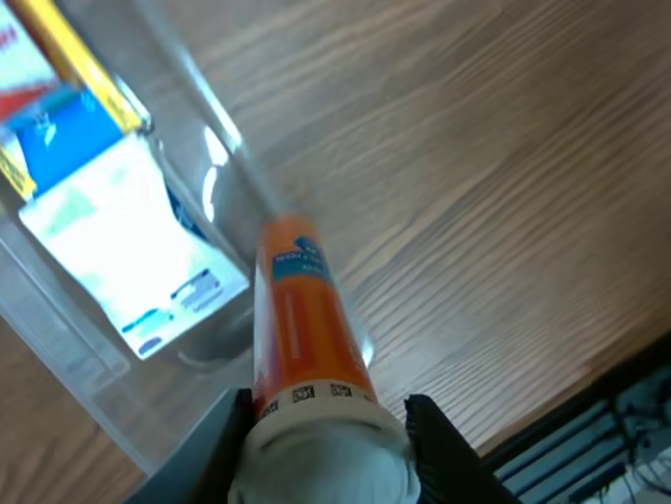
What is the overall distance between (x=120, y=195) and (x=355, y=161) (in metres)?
0.151

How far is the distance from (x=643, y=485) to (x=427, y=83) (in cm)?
37.7

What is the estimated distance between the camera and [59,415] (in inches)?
12.08

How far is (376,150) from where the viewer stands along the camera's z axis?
0.315 metres

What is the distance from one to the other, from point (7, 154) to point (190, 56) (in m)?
0.120

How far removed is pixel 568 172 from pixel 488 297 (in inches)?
4.35

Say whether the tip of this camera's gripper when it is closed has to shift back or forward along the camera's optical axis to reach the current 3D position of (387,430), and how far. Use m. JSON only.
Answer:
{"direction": "back", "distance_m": 0.017}

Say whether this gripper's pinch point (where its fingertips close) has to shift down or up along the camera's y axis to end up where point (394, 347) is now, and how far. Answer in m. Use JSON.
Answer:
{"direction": "down", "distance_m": 0.038}

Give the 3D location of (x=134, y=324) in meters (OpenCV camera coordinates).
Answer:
(-0.118, 0.042, 0.263)

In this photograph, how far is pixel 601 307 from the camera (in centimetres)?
37.0

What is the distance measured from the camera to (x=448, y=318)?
347mm

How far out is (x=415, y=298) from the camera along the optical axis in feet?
1.113

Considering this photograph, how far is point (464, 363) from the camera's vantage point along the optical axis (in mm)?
356

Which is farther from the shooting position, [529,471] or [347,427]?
[529,471]

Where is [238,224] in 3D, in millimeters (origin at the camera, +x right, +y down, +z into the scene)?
(-66, -18, 306)

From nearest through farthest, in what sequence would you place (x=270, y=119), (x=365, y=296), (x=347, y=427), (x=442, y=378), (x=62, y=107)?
(x=347, y=427), (x=62, y=107), (x=270, y=119), (x=365, y=296), (x=442, y=378)

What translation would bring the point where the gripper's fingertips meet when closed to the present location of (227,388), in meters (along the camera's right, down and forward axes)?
(-0.075, 0.064, 0.230)

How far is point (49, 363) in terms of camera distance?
0.300 metres

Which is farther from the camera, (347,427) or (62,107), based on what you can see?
(62,107)

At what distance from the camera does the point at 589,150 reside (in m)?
0.343

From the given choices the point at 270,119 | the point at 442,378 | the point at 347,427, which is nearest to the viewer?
the point at 347,427

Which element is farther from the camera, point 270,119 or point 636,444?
point 636,444

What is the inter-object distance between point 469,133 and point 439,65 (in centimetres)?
5.1

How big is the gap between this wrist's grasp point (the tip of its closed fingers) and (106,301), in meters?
0.208

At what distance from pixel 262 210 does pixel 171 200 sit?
6.7 centimetres

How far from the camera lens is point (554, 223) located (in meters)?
0.349

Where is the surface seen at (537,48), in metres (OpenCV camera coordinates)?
(0.143, -0.144, 0.322)
